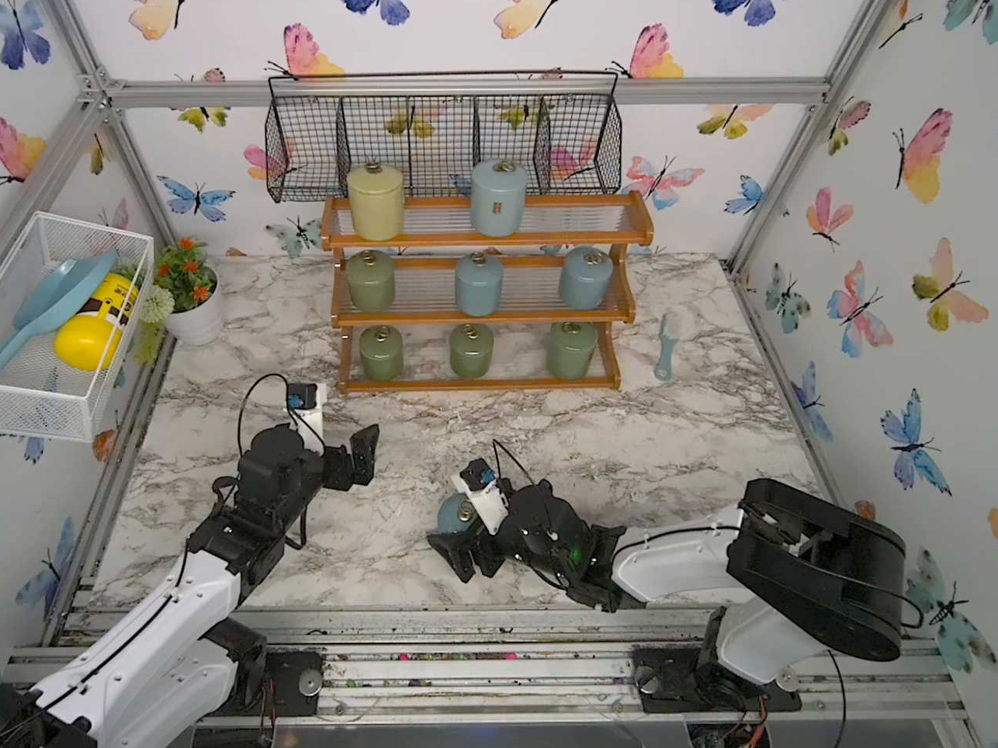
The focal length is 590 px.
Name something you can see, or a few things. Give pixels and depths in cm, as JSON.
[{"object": "yellow tea canister", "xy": [377, 190], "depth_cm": 81.1}, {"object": "blue canister", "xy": [479, 275], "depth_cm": 91.4}, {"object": "potted flower plant", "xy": [185, 300], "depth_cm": 103.3}, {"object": "yellow toy bottle", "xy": [92, 337], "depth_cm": 71.0}, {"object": "black wire basket", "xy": [563, 128], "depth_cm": 98.9}, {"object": "wooden three-tier shelf", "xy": [449, 292], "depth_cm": 93.8}]
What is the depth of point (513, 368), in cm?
107.3
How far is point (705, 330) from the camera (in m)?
1.129
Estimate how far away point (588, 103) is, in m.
0.950
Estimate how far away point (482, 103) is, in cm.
95.0
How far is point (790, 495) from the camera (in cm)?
49.7
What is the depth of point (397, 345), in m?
1.007
